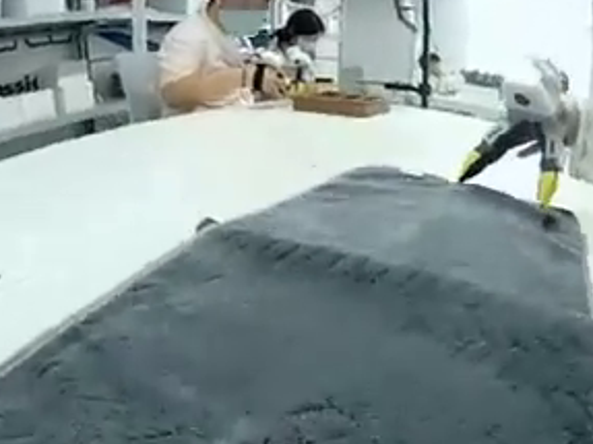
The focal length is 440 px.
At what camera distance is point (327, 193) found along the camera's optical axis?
52.5 cm

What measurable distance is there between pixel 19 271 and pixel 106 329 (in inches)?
5.86

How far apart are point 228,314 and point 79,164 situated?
0.568 meters

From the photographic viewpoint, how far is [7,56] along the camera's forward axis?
84.30 inches

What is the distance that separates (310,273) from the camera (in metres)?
0.327

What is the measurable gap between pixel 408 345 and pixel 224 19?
5.114 ft

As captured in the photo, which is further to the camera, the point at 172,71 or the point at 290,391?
the point at 172,71

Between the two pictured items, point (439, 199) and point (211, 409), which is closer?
point (211, 409)

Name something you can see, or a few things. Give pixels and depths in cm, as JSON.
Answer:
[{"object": "dark grey plush towel", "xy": [292, 403], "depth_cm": 19.9}, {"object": "seated person", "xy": [209, 48], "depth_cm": 146.0}]

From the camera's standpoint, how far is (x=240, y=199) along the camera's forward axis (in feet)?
1.644

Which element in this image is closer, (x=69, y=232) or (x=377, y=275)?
(x=377, y=275)

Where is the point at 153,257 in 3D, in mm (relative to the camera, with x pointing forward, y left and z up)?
(353, 120, -28)

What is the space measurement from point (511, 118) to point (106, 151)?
70.9 cm

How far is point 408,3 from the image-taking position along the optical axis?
195.8 cm

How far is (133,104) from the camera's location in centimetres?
160.3

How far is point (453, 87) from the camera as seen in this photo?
3570 millimetres

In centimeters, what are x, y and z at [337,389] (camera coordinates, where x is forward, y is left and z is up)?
(21.1, -2.2, -8.4)

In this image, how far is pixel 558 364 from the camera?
0.227 meters
